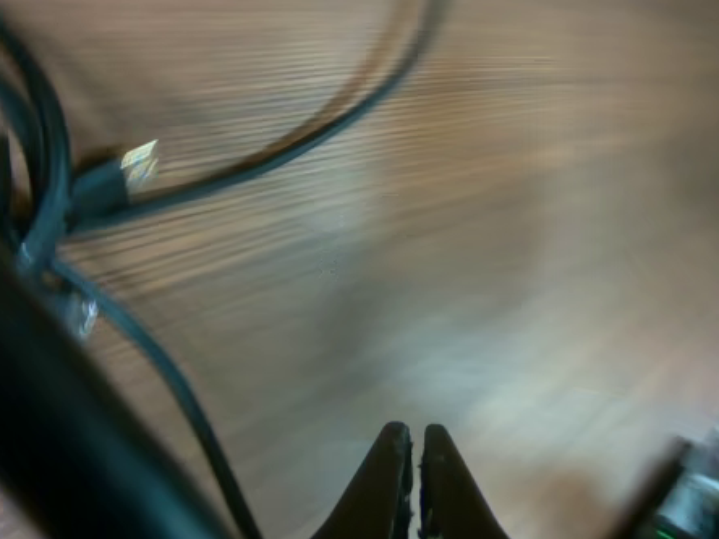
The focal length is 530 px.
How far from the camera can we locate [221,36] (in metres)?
0.187

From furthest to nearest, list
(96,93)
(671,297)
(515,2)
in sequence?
(671,297), (515,2), (96,93)

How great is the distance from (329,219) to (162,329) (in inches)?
3.05

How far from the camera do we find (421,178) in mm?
253

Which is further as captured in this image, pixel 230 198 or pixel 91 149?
pixel 230 198

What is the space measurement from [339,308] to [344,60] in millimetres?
105

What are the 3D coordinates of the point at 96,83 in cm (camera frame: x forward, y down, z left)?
(16.7, -5.6, 7.9)

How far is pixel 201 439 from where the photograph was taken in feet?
0.663

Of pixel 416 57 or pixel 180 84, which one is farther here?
pixel 416 57

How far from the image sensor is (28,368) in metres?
0.165

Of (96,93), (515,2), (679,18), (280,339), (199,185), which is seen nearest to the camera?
(96,93)

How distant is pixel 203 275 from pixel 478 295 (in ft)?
0.512

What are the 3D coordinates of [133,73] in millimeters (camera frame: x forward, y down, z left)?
(173, -62, 71)

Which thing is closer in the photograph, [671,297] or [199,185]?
[199,185]

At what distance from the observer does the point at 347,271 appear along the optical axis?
233mm

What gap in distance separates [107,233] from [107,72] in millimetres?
50

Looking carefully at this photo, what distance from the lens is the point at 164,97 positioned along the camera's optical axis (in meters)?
0.179

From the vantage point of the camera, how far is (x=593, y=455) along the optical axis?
40.7 cm

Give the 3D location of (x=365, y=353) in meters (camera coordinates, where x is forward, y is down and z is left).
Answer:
(0.245, 0.039, -0.003)

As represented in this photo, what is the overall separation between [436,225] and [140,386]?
150 millimetres

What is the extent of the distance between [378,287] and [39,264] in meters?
0.131

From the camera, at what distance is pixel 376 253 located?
242mm

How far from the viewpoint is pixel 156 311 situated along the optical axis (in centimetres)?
18.7
